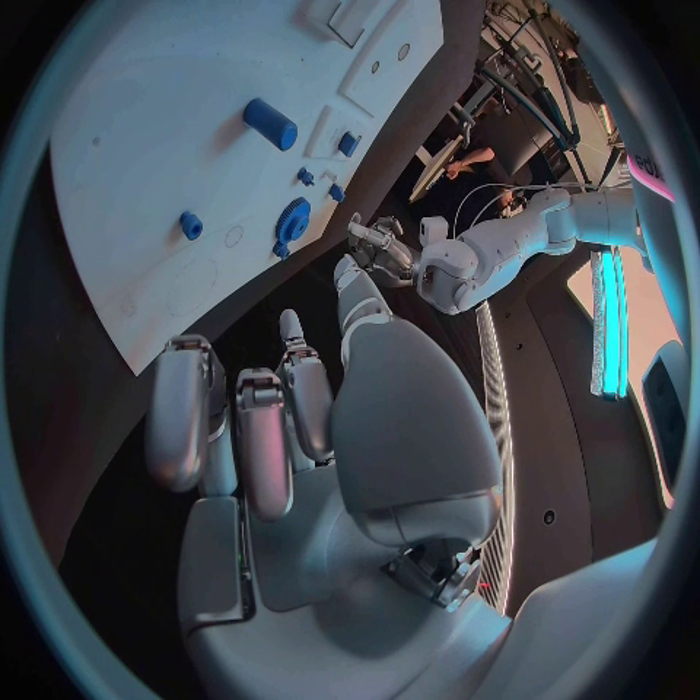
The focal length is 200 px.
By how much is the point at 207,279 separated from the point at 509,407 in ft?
7.048

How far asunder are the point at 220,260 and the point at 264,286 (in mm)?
171

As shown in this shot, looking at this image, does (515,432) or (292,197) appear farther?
(515,432)

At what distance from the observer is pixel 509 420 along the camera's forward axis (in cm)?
134.7

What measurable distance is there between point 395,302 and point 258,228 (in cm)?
113.9

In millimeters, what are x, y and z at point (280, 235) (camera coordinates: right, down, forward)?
(-87, -124, 243)

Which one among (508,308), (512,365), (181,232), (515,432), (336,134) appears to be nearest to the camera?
(181,232)

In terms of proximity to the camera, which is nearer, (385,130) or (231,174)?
(231,174)

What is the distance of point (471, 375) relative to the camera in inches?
66.07

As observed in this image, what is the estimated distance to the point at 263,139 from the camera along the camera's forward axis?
111 mm

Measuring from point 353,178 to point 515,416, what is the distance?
1948 mm

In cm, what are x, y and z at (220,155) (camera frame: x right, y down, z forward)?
(-8.1, -10.2, 8.9)

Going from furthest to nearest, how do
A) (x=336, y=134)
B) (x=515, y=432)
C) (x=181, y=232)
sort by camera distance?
(x=515, y=432) > (x=336, y=134) > (x=181, y=232)

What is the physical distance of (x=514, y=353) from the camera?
1694mm

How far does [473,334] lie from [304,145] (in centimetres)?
258.9

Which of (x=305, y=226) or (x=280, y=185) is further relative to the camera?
(x=305, y=226)

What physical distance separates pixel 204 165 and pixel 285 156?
9.8cm

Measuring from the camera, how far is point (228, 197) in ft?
0.407

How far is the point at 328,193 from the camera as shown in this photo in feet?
0.963

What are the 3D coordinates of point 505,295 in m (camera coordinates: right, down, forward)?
(2.407, -0.645, 2.325)

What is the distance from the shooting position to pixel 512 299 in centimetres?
214.4

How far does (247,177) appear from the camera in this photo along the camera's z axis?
0.416ft

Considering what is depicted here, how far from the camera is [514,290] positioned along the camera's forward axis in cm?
218.4
